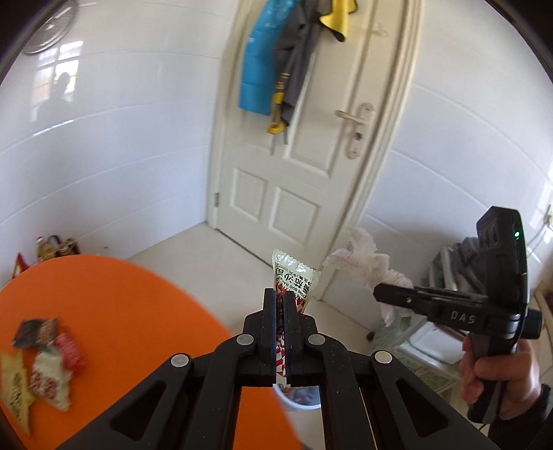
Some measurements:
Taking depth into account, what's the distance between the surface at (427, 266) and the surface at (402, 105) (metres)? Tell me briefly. The estimated distance from the surface at (402, 105) to the surface at (427, 266) is 0.699 m.
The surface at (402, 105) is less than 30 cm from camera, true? No
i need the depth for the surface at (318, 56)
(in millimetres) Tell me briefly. The camera sees the surface at (318, 56) at a depth of 678 mm.
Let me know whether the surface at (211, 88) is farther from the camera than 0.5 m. Yes
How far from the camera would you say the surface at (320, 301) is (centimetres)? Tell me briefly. The z-distance from the camera to the surface at (320, 301) is 109.0 cm.
